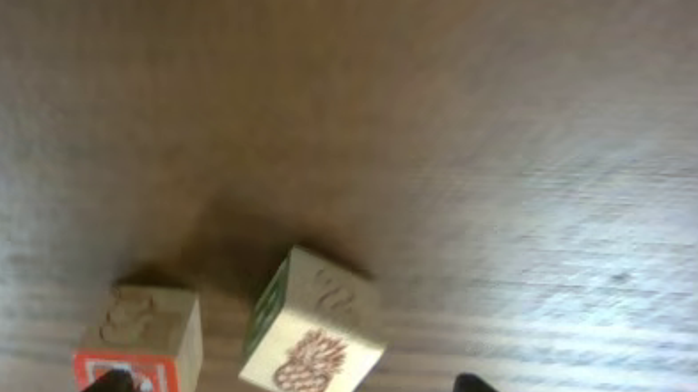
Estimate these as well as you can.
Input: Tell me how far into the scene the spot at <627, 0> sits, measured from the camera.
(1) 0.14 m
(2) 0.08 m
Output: 1
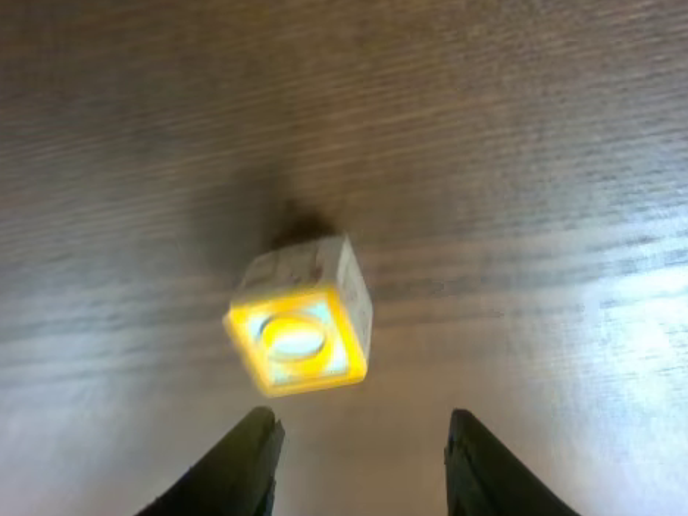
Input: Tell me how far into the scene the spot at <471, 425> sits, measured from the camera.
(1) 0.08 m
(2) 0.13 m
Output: 1
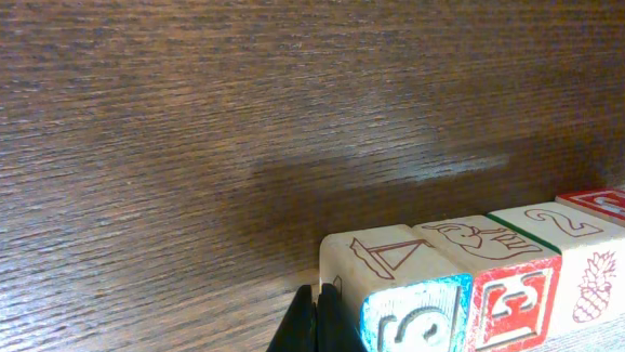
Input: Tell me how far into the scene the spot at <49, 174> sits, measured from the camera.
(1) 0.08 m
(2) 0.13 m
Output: 1
